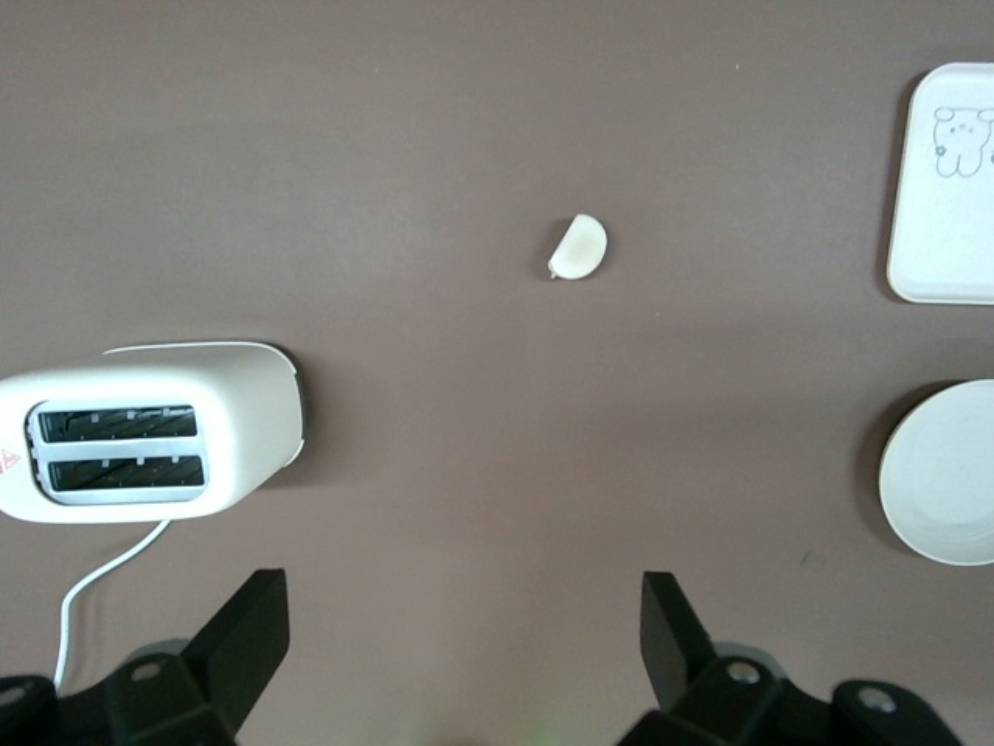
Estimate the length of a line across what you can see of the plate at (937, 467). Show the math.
Real span ~ 17.8 cm
Edges: (936, 395), (936, 560)
Span in the image = 560 - 395 = 165 px
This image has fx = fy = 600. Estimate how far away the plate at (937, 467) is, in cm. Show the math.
Distance from the camera = focal length * real span / span in the image = 600 * 17.8 / 165 = 64.7 cm
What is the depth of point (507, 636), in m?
0.682
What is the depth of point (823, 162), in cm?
58.5
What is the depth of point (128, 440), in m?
0.502
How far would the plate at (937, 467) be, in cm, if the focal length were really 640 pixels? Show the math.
Distance from the camera = focal length * real span / span in the image = 640 * 17.8 / 165 = 69.0 cm
